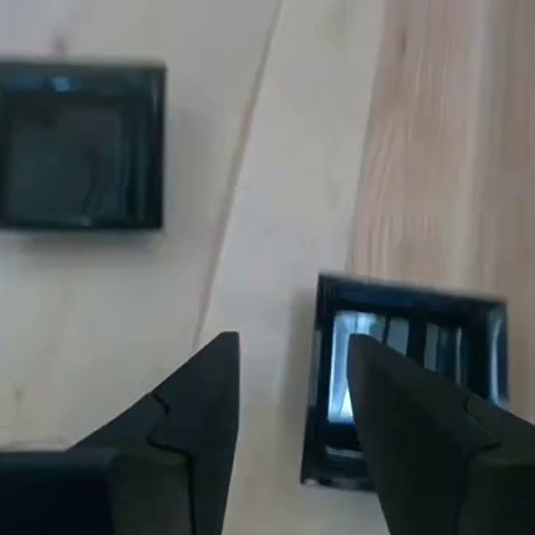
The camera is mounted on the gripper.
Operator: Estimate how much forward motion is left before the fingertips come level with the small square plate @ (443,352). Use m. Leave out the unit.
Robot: 0.04
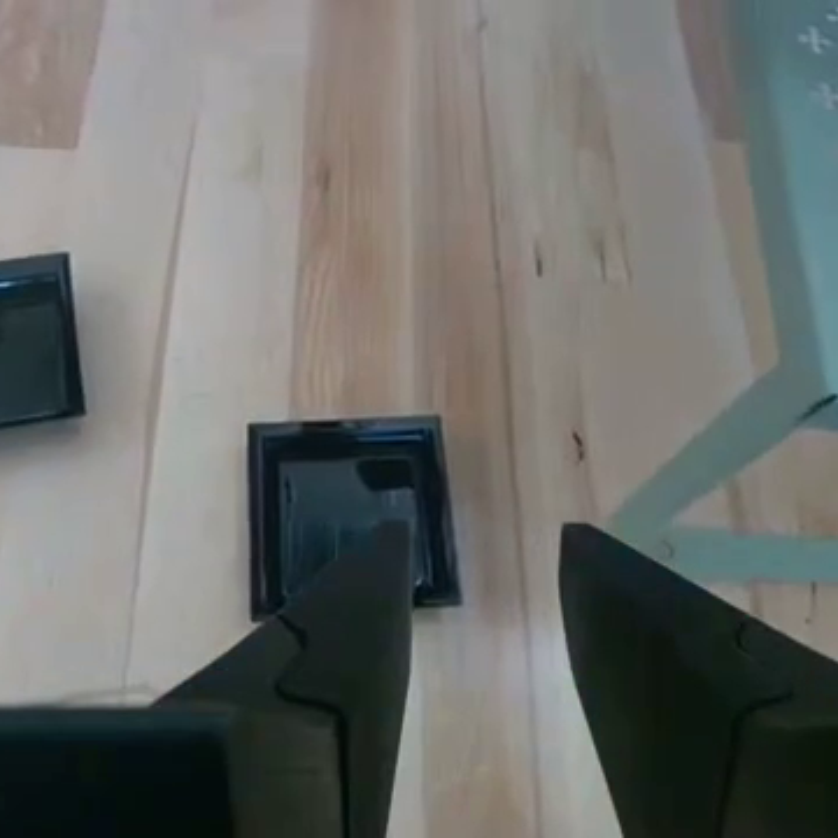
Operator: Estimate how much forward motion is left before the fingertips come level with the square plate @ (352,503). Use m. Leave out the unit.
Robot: 0.12
